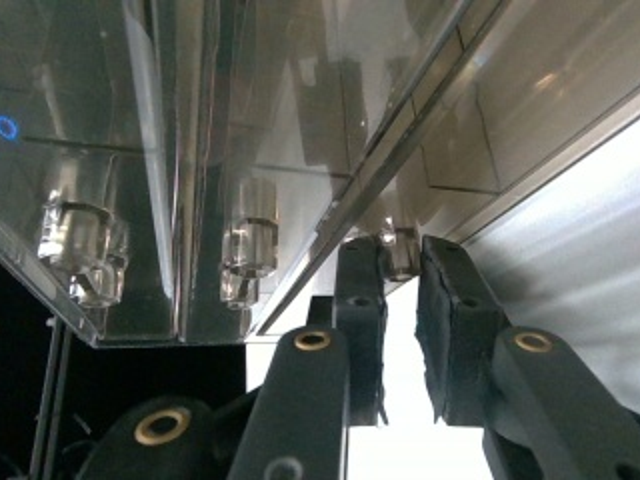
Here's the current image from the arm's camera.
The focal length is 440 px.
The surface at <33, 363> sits 956 mm from the camera.
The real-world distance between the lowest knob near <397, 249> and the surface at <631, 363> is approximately 48 mm.
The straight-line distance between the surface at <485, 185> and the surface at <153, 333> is 149 mm.
